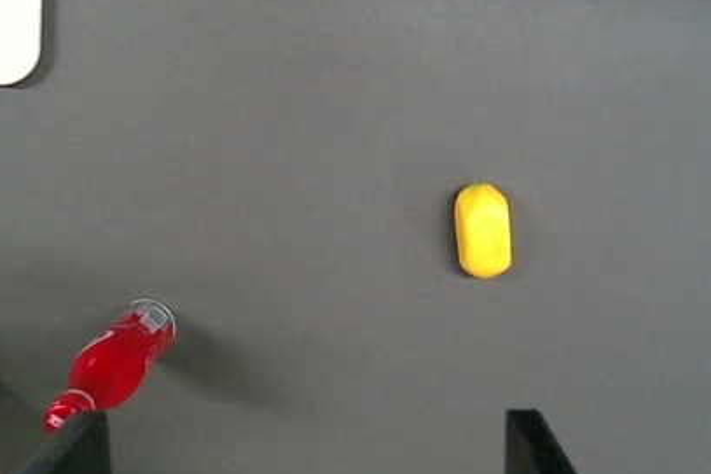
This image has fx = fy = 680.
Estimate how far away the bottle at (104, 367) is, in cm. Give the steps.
True span ~ 5.0 cm
Endpoints: (85, 348), (132, 395)
Span in pixels = sqrt((132 - 85)**2 + (395 - 348)**2) = 66 px
Distance from the camera = focal length * true span / span in pixels = 680 * 5.0 / 66 = 51.5 cm
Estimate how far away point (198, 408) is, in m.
0.63
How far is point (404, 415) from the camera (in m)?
0.64
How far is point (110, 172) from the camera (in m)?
0.60
